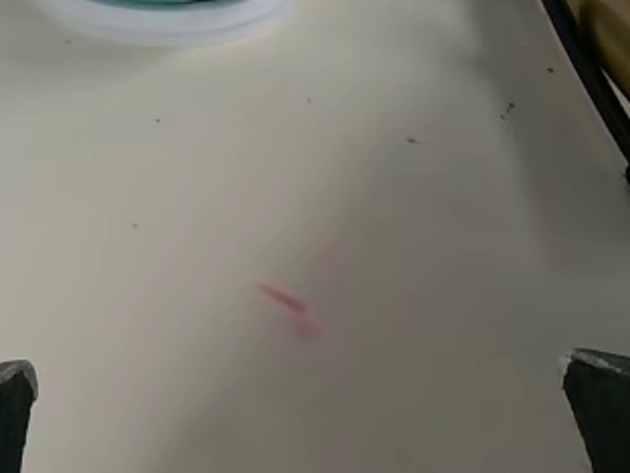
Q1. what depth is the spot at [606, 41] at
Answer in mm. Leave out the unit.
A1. 288

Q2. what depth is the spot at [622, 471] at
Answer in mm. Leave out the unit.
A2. 93

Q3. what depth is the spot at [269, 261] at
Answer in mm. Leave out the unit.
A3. 227

